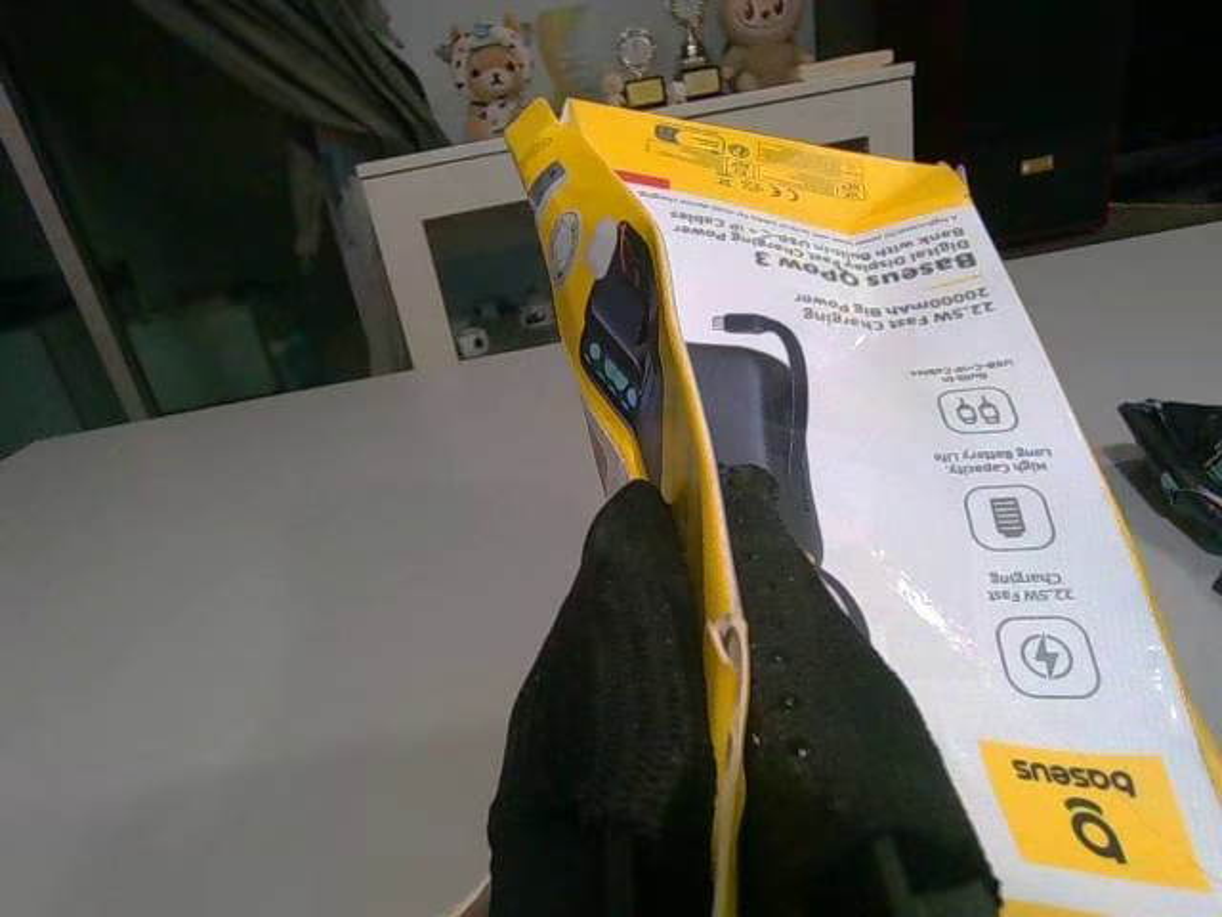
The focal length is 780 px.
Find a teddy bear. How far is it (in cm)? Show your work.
Location: (760, 27)
Edge pixels: (728, 45), (799, 45)
Size in the image = 799 - 728 = 71 px
Physical size ~ 11.5 cm
Depth = focal length * physical size / size in the image = 780 * 11.5 / 71 = 126.3 cm
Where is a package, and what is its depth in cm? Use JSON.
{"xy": [799, 310], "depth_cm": 15.5}
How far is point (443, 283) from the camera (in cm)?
105.9
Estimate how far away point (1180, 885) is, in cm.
8.9
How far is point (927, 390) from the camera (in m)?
0.147
